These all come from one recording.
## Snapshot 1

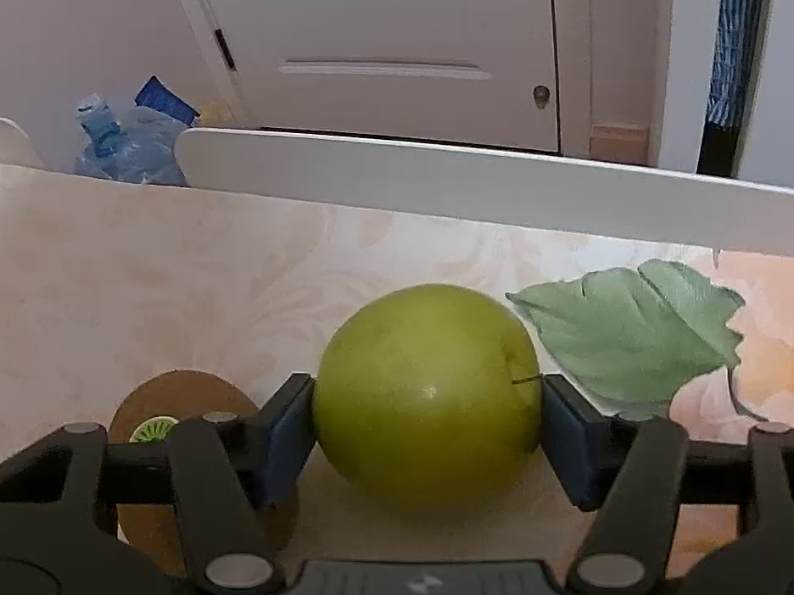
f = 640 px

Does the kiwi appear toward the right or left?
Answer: left
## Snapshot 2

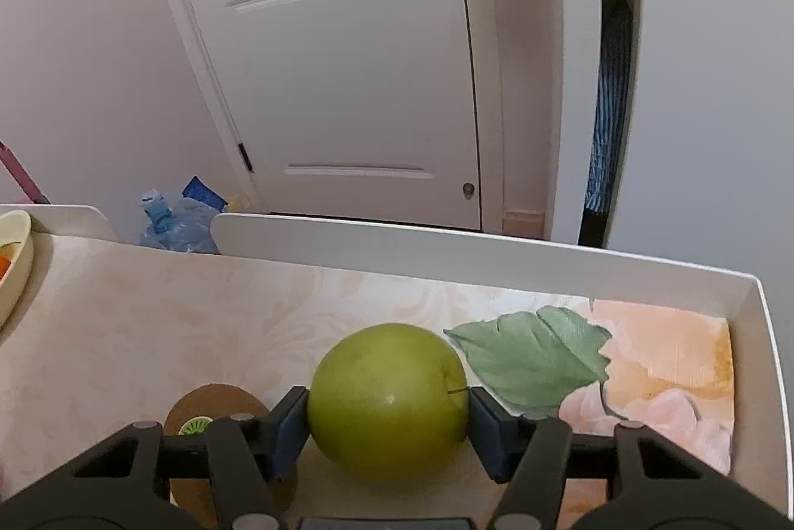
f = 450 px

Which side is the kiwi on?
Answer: left
